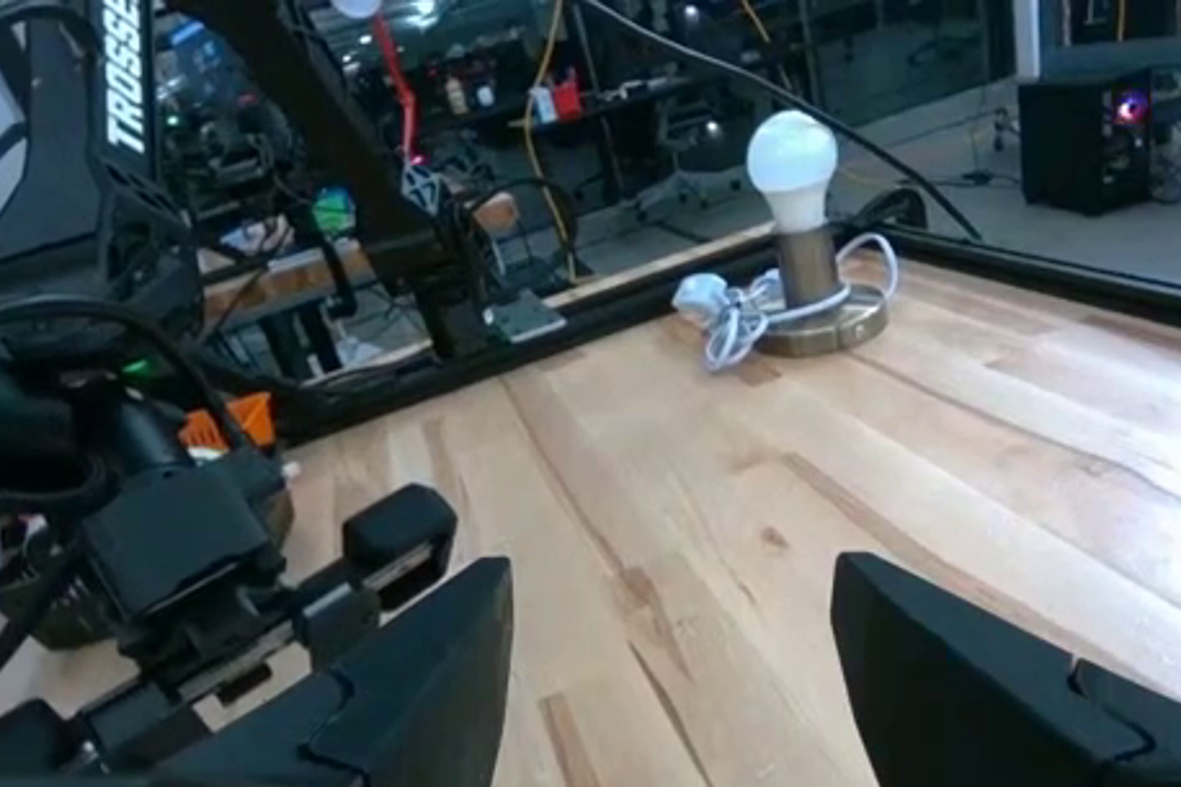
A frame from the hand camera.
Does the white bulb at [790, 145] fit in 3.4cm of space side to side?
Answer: no
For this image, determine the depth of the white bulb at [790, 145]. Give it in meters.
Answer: 0.574m
